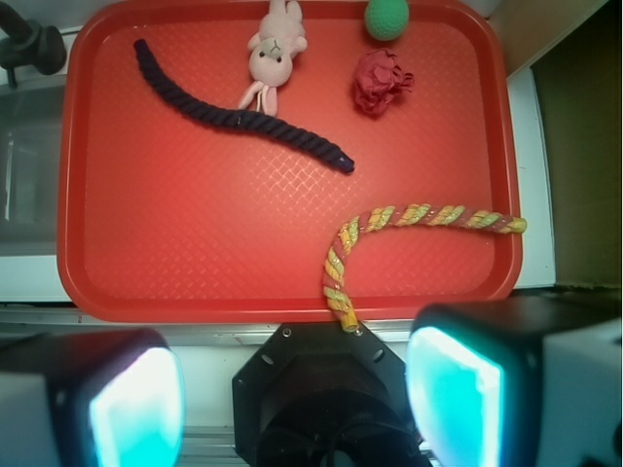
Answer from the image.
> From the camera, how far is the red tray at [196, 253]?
around 0.285 m
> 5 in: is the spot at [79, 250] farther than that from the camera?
yes
